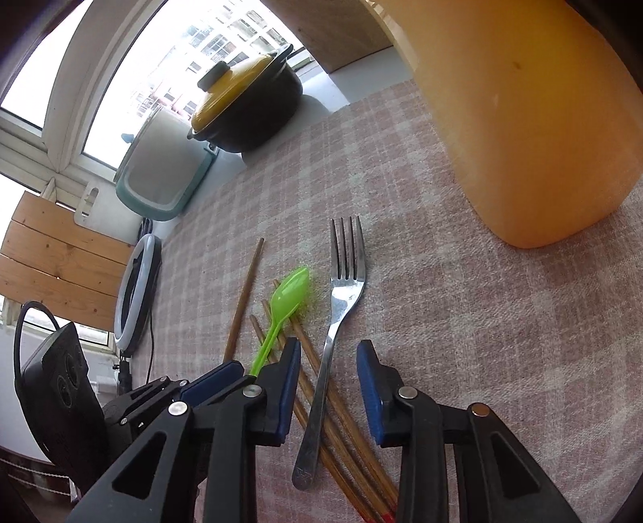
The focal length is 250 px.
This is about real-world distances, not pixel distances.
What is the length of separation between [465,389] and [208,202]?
0.337 meters

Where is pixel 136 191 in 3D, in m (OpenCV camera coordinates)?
(-0.303, -0.140, 0.295)

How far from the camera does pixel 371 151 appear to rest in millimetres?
163

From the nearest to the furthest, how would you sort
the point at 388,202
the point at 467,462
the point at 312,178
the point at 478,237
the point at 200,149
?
the point at 467,462
the point at 478,237
the point at 388,202
the point at 312,178
the point at 200,149

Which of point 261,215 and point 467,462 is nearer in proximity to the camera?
point 467,462

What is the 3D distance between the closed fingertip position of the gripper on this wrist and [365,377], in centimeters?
4.2

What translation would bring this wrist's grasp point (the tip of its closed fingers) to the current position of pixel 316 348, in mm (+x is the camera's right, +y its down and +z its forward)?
(-5, 5, 14)

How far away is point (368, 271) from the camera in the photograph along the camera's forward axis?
140 millimetres

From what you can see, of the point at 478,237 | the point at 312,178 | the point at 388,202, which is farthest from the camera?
the point at 312,178

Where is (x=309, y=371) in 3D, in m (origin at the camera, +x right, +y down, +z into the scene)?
(-0.009, 0.055, 0.141)

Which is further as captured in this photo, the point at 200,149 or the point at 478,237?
the point at 200,149

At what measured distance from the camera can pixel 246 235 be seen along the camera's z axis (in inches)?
8.60

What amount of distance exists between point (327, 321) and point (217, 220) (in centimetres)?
19.7

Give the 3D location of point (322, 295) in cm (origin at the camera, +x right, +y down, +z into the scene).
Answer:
(-0.1, 1.0, 15.2)

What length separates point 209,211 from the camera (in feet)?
0.943

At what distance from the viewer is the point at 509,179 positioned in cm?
5.6

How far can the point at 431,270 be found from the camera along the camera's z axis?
0.119m

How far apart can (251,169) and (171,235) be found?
0.672 feet

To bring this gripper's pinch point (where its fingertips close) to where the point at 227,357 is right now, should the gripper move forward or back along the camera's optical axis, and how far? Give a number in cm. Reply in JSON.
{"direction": "forward", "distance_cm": 5.2}

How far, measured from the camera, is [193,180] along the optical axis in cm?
33.9

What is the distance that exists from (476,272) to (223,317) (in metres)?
0.196

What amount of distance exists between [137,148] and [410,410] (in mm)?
447

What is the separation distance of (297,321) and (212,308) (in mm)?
113

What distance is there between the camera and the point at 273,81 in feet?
0.665

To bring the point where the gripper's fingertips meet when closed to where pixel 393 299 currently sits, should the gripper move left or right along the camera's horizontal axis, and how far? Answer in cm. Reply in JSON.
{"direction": "right", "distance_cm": 3.6}

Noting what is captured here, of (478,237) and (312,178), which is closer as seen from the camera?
(478,237)

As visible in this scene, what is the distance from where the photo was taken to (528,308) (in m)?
0.084
